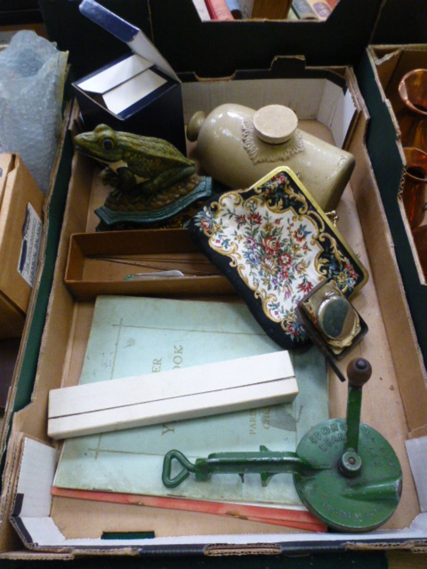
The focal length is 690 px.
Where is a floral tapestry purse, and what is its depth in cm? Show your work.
Location: (275, 249)
Opposite edges: (224, 193), (345, 296)
Span in pixels = sqrt((345 - 224)**2 + (296 - 193)**2) = 159 px
Actual span ~ 18.0 cm
Depth = focal length * actual span / span in pixels = 690 * 18.0 / 159 = 78.1 cm
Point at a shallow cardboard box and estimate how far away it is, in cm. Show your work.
Location: (154, 256)
Opposite edges: (66, 262), (228, 281)
Span in pixels = sqrt((228 - 66)**2 + (281 - 262)**2) = 163 px
Actual span ~ 19.4 cm
Depth = focal length * actual span / span in pixels = 690 * 19.4 / 163 = 82.1 cm
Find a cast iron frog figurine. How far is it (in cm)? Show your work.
Location: (141, 178)
Opposite edges: (74, 139), (191, 203)
Span in pixels = sqrt((191 - 74)**2 + (203 - 139)**2) = 133 px
Actual span ~ 15.8 cm
Depth = focal length * actual span / span in pixels = 690 * 15.8 / 133 = 82.0 cm
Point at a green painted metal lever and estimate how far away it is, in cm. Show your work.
Location: (322, 467)
Opposite edges: (163, 465), (401, 469)
Span in pixels = sqrt((401 - 163)**2 + (469 - 465)**2) = 238 px
Actual span ~ 23.3 cm
Depth = focal length * actual span / span in pixels = 690 * 23.3 / 238 = 67.6 cm
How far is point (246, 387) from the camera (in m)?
0.729
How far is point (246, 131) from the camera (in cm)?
81.1
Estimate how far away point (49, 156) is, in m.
0.819
